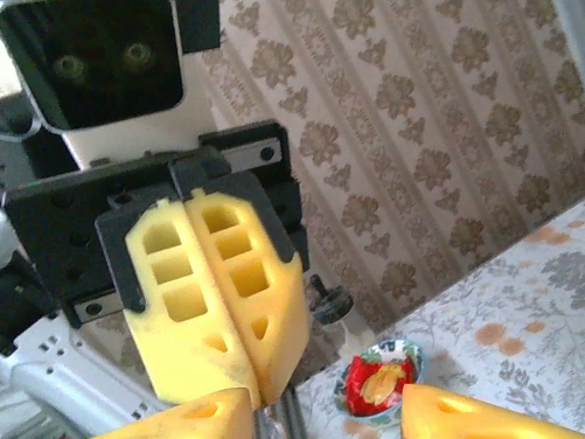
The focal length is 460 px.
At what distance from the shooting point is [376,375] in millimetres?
557

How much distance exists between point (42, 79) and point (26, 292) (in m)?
0.37

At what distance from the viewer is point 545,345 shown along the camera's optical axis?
496 mm

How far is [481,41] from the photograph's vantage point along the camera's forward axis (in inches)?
28.17

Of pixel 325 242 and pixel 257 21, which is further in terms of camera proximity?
pixel 325 242

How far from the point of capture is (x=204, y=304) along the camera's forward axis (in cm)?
13.0

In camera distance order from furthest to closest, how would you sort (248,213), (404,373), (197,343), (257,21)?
(257,21)
(404,373)
(248,213)
(197,343)

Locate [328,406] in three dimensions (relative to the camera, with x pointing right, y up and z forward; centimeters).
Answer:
(5.1, -26.0, 62.1)

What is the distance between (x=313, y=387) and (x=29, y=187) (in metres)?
0.60

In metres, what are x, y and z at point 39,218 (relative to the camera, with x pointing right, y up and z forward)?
(-0.081, 0.000, 0.151)

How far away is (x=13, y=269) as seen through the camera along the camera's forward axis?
430 mm

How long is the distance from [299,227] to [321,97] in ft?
1.77

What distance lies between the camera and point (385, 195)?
749 millimetres

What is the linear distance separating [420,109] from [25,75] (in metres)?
0.68

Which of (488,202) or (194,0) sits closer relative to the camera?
(194,0)

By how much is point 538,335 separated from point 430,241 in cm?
28.4

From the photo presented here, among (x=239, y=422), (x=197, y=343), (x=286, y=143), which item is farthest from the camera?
(x=286, y=143)

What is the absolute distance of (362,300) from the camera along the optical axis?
780 millimetres

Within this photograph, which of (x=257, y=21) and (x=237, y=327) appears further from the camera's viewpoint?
(x=257, y=21)

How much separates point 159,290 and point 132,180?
0.05 m

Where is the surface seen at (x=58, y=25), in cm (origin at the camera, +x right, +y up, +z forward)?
(-5.8, 4.8, 11.7)

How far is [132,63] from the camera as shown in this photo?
133 mm

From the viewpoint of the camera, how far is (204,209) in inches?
5.75
